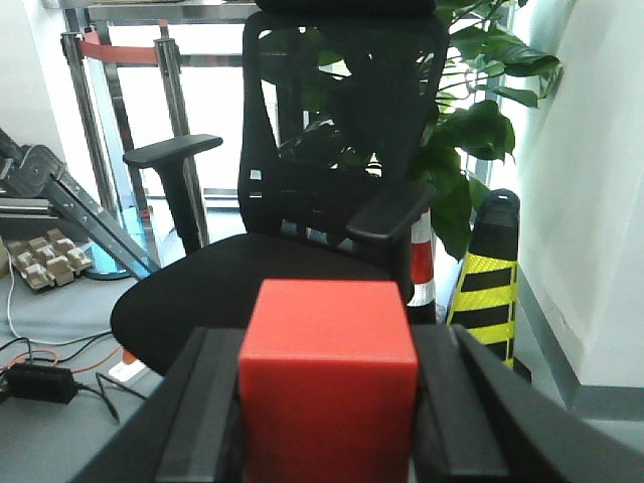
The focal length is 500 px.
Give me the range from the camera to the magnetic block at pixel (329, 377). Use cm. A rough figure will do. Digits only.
8

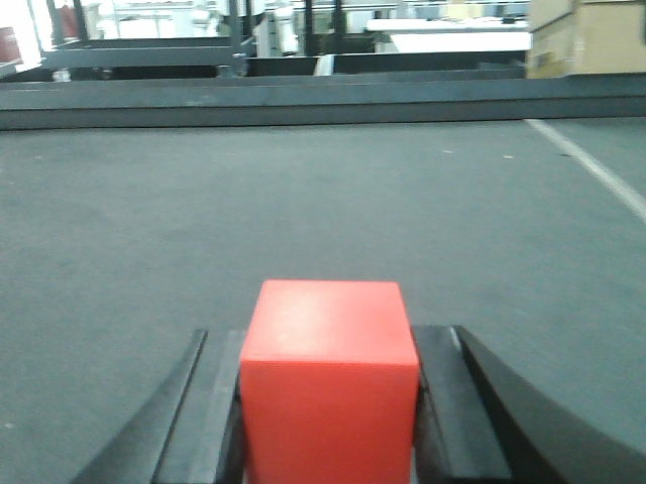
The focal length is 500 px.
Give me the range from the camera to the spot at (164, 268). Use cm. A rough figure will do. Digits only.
54

